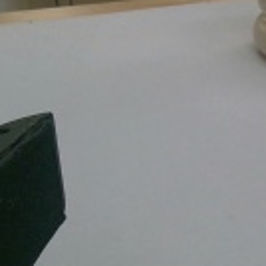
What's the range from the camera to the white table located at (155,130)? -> 27.2 cm
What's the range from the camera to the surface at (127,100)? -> 30.6 cm
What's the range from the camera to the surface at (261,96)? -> 30.5 cm
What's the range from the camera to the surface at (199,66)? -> 35.1 cm
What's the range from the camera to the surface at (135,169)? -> 24.0 cm
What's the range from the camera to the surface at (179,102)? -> 30.0 cm
